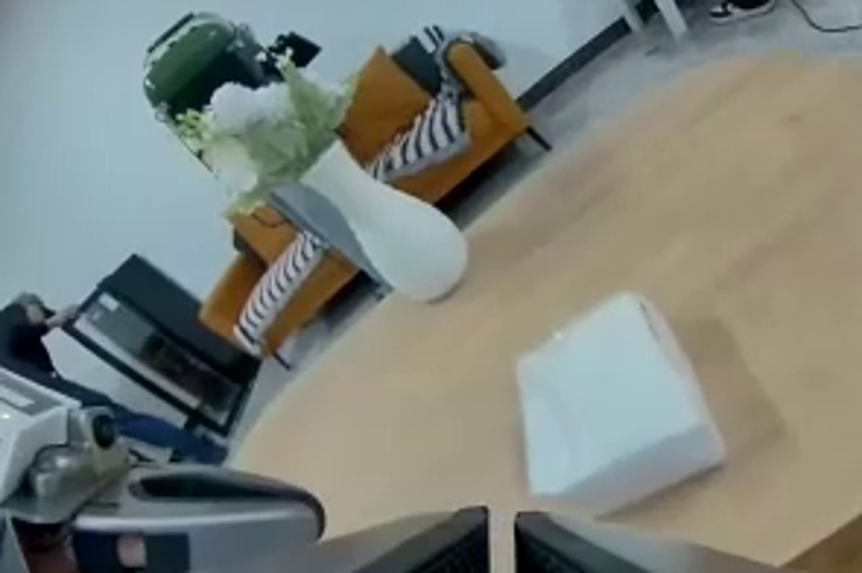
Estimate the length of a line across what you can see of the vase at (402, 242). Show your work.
True size ≈ 19.9 cm
Edge pixels: (305, 174), (458, 282)
Apparent size = √((458 - 305)² + (282 - 174)²) = 187 px
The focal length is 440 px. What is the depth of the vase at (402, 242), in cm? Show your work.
Depth = focal length · true size / apparent size = 440 · 19.9 / 187 = 46.8 cm
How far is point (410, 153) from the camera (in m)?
1.586
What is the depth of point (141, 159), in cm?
188.8
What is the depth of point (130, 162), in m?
1.880
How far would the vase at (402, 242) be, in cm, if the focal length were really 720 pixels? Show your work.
Depth = focal length · true size / apparent size = 720 · 19.9 / 187 = 76.6 cm
